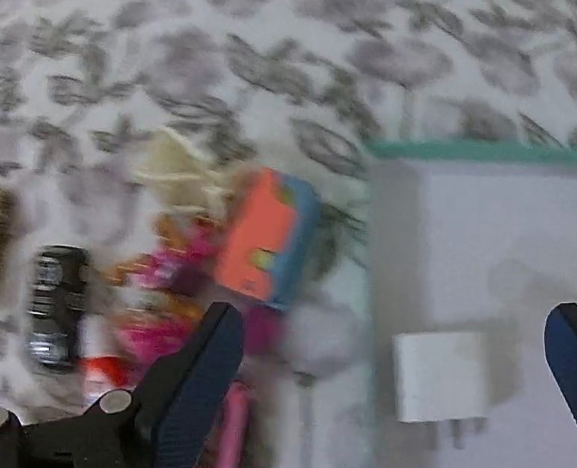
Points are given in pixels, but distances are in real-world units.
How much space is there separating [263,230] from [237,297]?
0.132 ft

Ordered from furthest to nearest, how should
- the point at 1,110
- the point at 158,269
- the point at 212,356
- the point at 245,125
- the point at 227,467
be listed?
the point at 1,110 → the point at 245,125 → the point at 158,269 → the point at 227,467 → the point at 212,356

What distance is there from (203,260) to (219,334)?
5.44 inches

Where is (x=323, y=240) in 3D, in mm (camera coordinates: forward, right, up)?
(256, 19, -4)

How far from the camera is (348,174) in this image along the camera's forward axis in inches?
10.60

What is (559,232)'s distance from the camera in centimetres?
23.8

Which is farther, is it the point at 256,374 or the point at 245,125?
the point at 245,125

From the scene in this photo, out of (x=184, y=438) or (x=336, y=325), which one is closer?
(x=184, y=438)

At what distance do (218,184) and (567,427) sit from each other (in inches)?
9.02

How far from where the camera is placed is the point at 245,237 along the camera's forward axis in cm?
23.9

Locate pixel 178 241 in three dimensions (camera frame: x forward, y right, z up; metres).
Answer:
(0.237, -0.058, -0.005)

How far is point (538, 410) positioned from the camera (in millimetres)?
204

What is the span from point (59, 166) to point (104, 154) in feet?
0.123

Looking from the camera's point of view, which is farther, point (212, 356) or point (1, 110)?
point (1, 110)

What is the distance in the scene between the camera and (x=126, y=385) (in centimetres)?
22.2

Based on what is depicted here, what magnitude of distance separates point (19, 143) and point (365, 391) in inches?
11.59

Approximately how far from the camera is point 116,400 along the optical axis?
0.261 feet

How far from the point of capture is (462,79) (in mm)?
287

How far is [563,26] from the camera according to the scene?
11.81 inches

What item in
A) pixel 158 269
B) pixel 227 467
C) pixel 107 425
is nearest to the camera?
pixel 107 425

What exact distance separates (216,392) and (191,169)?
0.501 feet

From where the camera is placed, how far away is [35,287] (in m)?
0.232

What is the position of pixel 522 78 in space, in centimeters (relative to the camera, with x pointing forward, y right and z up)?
(28.4, 16.6, 11.2)
